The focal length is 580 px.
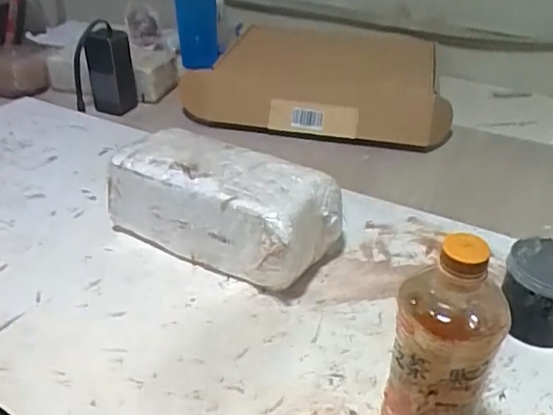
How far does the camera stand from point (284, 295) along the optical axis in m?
0.623

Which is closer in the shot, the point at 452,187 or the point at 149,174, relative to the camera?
the point at 149,174

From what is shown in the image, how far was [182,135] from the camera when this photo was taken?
72.6cm

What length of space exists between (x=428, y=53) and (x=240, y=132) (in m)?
0.369

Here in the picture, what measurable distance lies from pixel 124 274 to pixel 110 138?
37.5cm

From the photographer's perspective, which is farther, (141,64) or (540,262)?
(141,64)

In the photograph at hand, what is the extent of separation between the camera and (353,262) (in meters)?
0.672

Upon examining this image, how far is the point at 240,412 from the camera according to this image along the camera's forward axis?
0.494 m

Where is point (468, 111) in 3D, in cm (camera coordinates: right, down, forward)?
(34.8, -17.4, 103.0)

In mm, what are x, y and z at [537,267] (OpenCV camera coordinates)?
(268, 62, 580)

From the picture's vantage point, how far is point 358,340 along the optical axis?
0.565 m

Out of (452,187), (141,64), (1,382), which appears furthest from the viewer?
(141,64)

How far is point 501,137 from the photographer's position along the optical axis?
0.954 metres

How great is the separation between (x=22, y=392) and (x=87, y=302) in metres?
0.120

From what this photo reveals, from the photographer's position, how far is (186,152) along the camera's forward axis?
0.664 metres

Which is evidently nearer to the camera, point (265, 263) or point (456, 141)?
point (265, 263)

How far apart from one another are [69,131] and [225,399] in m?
0.648

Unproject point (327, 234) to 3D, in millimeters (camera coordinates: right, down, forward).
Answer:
(56, 29, 634)

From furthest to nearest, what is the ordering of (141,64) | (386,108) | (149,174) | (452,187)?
(141,64)
(386,108)
(452,187)
(149,174)

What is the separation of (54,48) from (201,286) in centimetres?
107.7

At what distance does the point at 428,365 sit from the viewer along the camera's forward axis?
14.75 inches

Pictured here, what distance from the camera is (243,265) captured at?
24.44 inches

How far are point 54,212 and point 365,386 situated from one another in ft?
1.573
